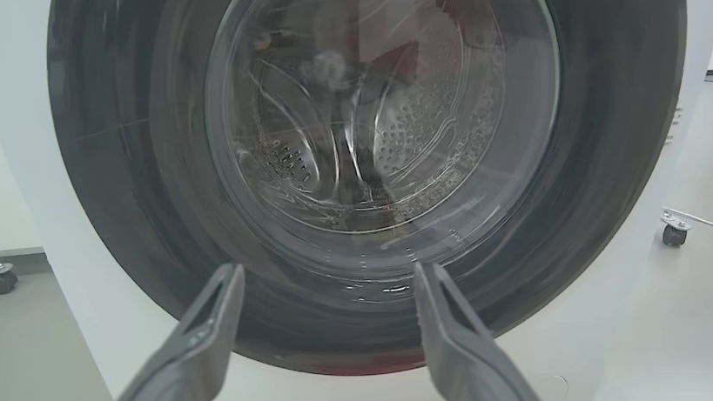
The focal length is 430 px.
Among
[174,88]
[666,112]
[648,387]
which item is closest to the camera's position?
[174,88]

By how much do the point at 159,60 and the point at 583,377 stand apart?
1.903ft

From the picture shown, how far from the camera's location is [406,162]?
1.400ft

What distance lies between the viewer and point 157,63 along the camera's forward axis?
0.923 feet

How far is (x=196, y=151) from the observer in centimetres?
32.1

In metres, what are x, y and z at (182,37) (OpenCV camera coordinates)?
(-0.114, -0.106, 0.282)

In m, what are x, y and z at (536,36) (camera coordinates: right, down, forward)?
(0.148, -0.133, 0.375)

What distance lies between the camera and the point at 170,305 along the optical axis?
0.338 metres

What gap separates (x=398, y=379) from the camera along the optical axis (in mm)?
448

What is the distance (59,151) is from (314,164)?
0.676ft

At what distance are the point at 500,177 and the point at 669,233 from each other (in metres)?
1.027

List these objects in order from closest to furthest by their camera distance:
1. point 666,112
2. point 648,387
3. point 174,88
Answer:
1. point 174,88
2. point 666,112
3. point 648,387

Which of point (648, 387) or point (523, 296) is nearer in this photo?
point (523, 296)

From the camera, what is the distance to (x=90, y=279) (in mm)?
344

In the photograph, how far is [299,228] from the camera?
0.392m

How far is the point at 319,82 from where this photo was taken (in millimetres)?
374

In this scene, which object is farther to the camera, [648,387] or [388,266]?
[648,387]

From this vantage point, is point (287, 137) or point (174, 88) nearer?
point (174, 88)

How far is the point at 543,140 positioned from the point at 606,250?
0.136 m

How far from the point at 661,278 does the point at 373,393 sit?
3.086ft

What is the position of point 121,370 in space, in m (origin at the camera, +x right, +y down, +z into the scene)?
(-0.233, 0.167, 0.381)

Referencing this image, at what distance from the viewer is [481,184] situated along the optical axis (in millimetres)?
440

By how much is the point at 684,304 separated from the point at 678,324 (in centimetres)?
9.3
